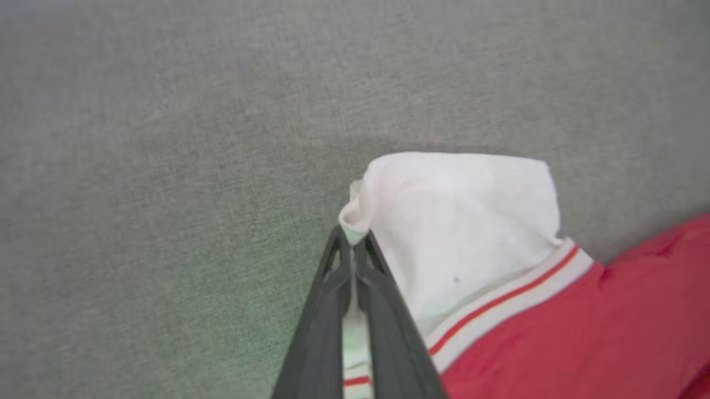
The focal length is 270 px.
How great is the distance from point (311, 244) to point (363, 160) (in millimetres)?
47

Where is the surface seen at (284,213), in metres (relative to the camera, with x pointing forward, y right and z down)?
(0.127, -0.033, 0.010)

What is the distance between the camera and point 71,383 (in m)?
0.118

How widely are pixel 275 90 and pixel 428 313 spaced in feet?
0.415

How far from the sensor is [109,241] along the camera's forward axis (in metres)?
0.121

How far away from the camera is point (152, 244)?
4.83 inches

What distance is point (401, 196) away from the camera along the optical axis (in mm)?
122

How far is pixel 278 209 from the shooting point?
0.418 ft

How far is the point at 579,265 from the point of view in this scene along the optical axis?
0.423 ft

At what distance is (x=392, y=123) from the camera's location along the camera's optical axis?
13.5 cm

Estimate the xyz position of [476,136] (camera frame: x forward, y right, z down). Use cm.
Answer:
(13.8, 6.2, -2.8)

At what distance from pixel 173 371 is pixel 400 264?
116 millimetres

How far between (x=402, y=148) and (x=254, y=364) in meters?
0.124

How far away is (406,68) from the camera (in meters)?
0.138

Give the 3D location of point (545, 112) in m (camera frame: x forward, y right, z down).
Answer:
(0.142, 0.102, -0.043)

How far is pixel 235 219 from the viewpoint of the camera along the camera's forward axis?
0.413 feet

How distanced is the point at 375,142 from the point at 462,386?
0.119 meters

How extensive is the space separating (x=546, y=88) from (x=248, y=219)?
169 millimetres
